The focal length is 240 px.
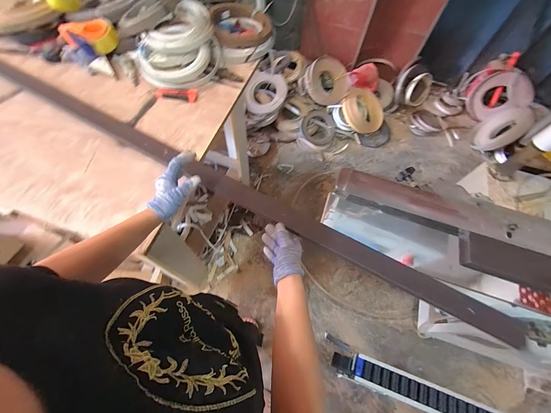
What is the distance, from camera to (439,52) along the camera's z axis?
1616 millimetres

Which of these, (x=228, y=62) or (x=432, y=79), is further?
(x=432, y=79)

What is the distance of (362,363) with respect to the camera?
0.469 m

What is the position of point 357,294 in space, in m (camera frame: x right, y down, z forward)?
(0.414, 0.441, 1.226)

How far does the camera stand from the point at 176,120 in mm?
673

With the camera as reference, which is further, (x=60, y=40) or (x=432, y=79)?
(x=432, y=79)

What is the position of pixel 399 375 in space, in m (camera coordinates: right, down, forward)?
(0.233, 0.318, 0.459)

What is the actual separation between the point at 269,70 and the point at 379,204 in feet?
4.502

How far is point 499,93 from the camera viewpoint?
65.45 inches

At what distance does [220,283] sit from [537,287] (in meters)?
1.142

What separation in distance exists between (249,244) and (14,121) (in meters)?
1.001

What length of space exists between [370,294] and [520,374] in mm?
626

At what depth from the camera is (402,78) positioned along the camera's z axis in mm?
1693

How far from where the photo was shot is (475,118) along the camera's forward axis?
5.821ft

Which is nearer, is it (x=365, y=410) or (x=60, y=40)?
(x=60, y=40)

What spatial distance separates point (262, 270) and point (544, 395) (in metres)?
1.310

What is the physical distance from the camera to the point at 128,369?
19.9 centimetres

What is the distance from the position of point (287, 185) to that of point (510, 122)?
1489 millimetres

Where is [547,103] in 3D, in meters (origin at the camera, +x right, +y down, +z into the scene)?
(1.910, -0.724, 1.713)

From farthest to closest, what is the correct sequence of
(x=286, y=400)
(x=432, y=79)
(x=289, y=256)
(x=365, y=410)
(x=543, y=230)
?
(x=432, y=79) > (x=365, y=410) > (x=543, y=230) > (x=289, y=256) > (x=286, y=400)

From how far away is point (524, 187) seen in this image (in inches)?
38.20

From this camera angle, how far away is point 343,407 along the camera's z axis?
1018 mm

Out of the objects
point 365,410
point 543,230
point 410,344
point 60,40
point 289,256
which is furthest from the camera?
point 410,344
